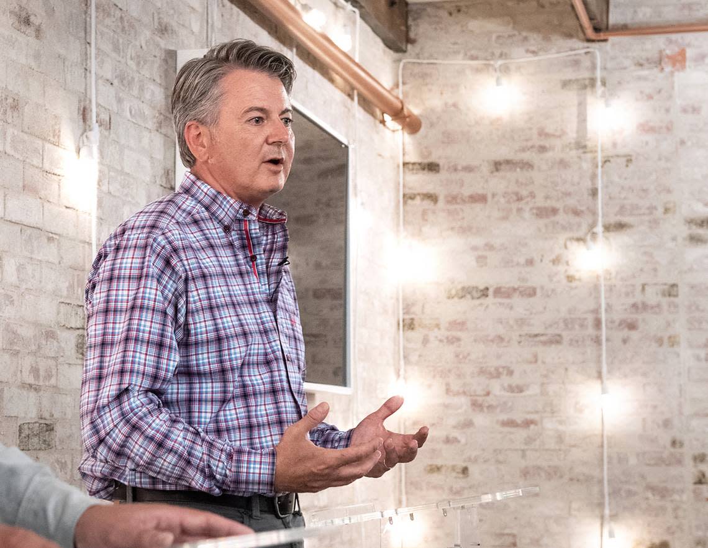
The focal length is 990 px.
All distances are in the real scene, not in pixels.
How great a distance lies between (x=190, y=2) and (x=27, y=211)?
3.93 feet

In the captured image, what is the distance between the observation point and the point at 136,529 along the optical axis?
0.83 m

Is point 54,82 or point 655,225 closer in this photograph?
point 54,82

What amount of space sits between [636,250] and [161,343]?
3758 millimetres

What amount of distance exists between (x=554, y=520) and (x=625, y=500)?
14.1 inches

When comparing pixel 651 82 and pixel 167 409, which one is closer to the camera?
pixel 167 409

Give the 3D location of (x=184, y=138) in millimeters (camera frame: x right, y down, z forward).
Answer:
(-358, -286, 2080)

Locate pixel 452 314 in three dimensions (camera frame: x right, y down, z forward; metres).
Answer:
(0.51, 0.21, 5.17)

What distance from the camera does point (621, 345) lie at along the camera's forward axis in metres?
4.95

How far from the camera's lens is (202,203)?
75.6 inches

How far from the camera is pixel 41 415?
2.39 metres

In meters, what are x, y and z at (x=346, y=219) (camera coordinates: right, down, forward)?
(-0.03, -0.23, 4.19)

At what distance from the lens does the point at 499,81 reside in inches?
206

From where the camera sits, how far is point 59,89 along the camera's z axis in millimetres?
2533

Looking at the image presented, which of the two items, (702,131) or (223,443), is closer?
(223,443)

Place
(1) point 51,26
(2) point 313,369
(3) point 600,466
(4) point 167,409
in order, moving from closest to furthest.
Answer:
(4) point 167,409 < (1) point 51,26 < (2) point 313,369 < (3) point 600,466

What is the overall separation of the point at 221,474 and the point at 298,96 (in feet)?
8.76

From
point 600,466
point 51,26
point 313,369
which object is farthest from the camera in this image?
point 600,466

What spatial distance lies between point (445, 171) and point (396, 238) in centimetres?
44

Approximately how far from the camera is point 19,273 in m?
2.34

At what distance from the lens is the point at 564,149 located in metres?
5.15

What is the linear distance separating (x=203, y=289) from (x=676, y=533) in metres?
3.70

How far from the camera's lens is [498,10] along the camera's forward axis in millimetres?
5289
